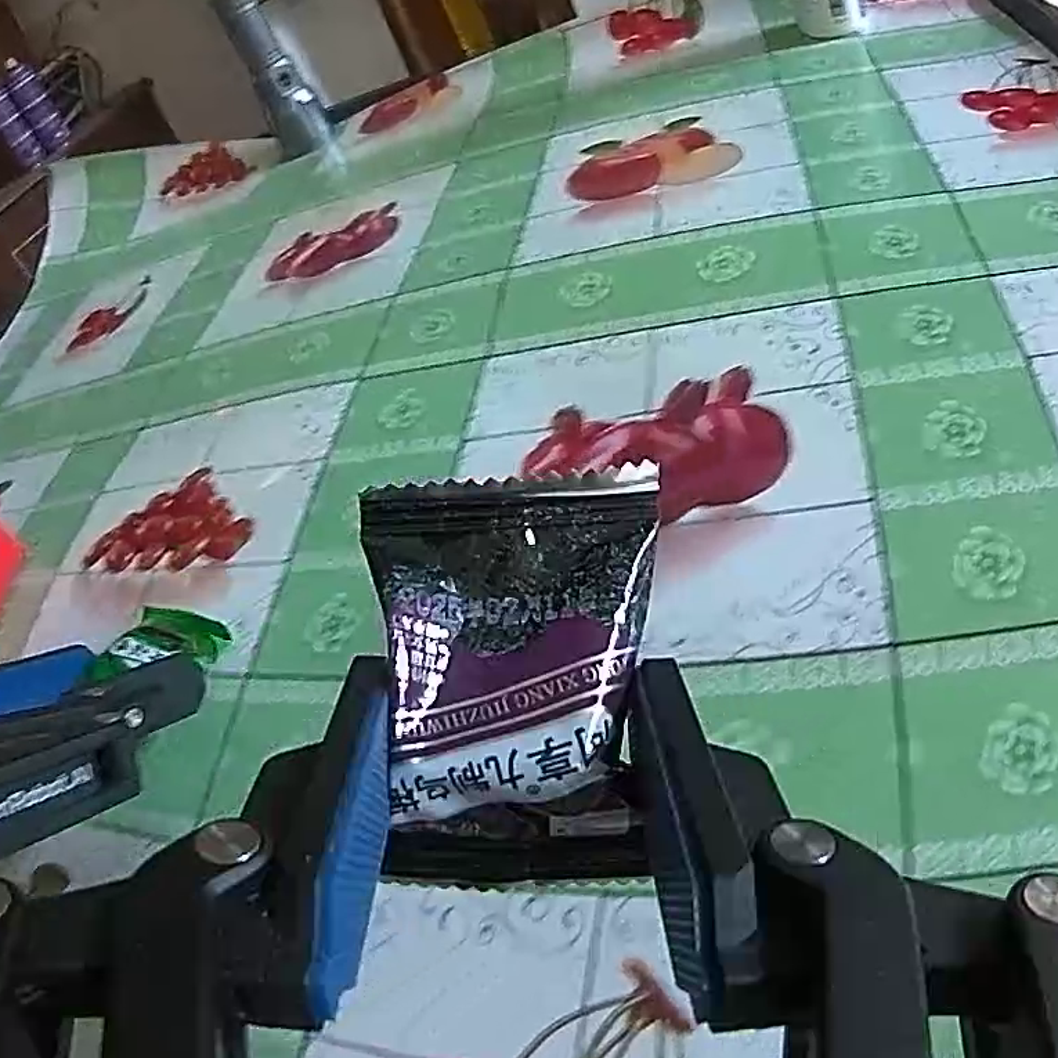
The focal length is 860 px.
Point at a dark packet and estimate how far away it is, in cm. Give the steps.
Location: (512, 588)
Opposite edges: (507, 480), (540, 834)
Size in the image = √((540 - 507)² + (834 - 480)²) = 356 px
Physical size ≈ 5.0 cm
Distance = focal length × physical size / size in the image = 860 × 5.0 / 356 = 12.1 cm
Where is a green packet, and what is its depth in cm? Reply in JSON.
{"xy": [166, 632], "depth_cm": 26.1}
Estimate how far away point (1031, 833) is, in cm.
14.3
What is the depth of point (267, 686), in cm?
25.5
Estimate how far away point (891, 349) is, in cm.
25.6
